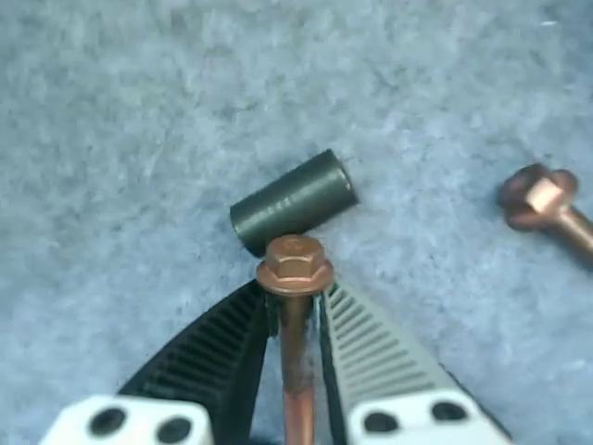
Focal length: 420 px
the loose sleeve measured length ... 4 cm
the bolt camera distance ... 12 cm
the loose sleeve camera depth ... 12 cm
